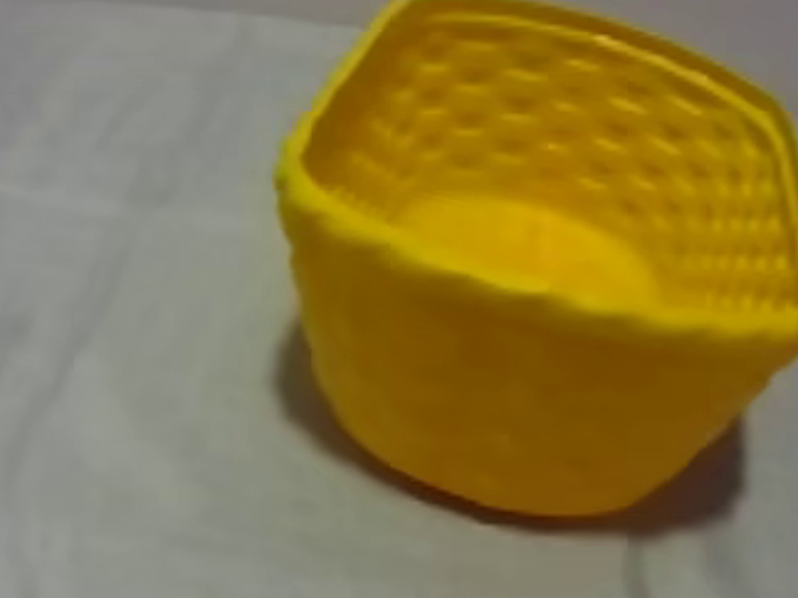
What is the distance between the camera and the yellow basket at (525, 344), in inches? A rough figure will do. That's 10 inches.
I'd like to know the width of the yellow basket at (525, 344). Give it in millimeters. Around 163 millimeters across.
